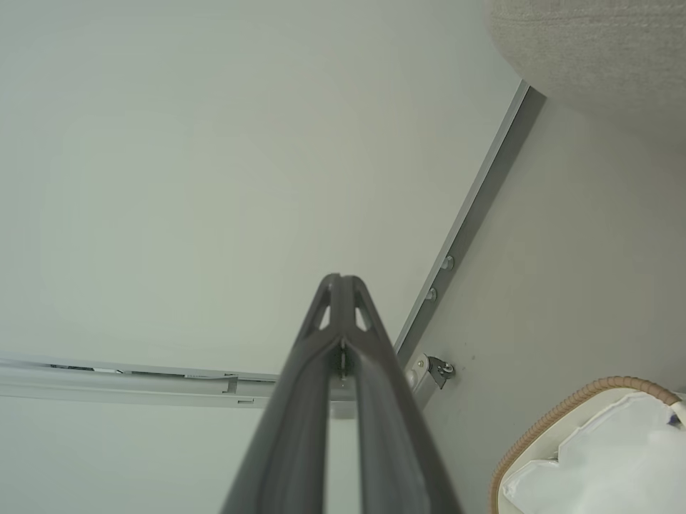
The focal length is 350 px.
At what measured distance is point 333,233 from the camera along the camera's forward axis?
0.72 m

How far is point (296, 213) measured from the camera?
0.69m

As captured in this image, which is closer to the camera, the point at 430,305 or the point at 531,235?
the point at 531,235

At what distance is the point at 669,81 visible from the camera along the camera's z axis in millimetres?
184

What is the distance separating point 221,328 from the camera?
81.6 centimetres

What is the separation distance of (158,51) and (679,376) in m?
0.81

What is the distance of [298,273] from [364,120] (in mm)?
343

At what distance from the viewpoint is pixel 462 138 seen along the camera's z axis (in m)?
0.65

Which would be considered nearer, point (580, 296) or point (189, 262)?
point (580, 296)

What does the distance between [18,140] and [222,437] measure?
661 millimetres

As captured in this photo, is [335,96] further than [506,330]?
No

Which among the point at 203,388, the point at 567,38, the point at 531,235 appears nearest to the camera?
the point at 567,38

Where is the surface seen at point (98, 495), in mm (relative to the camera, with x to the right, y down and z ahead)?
(-474, 464, 644)

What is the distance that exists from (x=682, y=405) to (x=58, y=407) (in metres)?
0.95

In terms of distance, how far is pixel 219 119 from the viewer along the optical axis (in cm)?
57.5

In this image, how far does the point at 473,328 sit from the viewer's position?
2.499 feet

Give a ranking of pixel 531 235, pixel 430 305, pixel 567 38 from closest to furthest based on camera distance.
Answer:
pixel 567 38 → pixel 531 235 → pixel 430 305

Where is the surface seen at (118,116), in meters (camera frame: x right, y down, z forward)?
(-0.363, -0.228, 0.545)

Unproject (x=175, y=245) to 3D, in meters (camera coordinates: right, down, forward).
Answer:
(-0.333, -0.022, 0.683)

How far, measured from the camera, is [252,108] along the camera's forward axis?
574 millimetres

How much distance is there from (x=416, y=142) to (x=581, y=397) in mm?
468

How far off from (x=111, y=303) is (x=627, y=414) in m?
0.87

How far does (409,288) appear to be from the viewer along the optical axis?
2.729 feet
